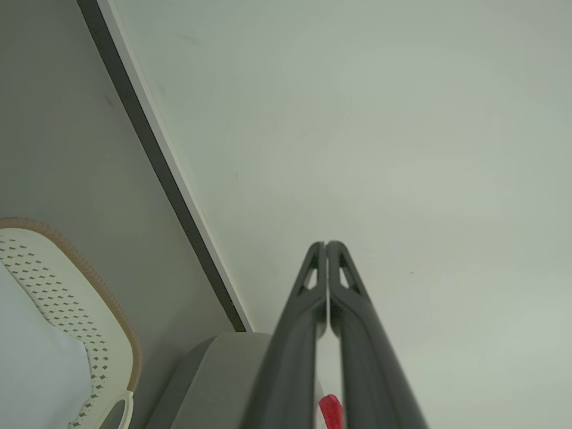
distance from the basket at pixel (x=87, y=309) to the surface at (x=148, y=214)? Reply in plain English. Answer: Just about 32.0 cm.
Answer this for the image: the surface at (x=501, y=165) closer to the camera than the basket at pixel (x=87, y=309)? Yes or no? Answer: no
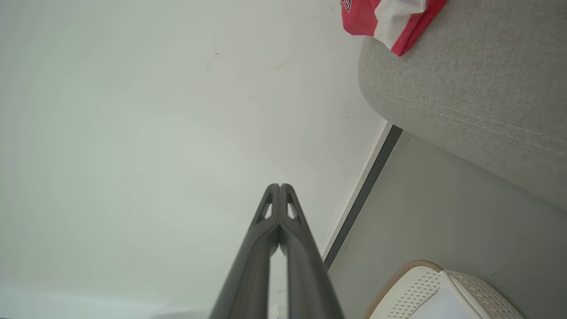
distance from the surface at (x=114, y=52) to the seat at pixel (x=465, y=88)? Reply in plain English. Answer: Just about 69.8 cm.
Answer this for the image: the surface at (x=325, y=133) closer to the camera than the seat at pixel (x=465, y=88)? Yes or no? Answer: no
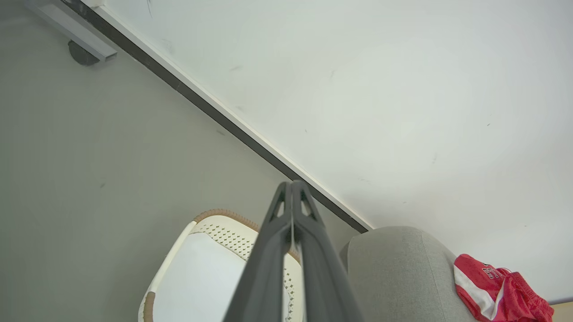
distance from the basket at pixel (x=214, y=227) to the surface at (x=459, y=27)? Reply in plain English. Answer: Just about 69.9 cm.
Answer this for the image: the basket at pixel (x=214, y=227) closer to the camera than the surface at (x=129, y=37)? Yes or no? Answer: yes
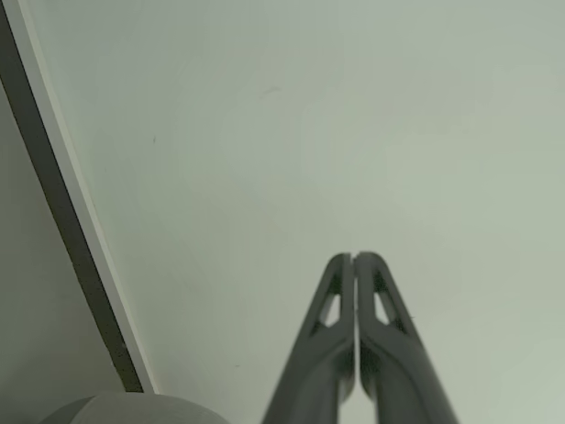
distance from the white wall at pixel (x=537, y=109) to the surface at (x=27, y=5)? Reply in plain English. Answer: Just about 68.9 cm.
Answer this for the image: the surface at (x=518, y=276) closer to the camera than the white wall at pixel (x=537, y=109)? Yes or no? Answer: no
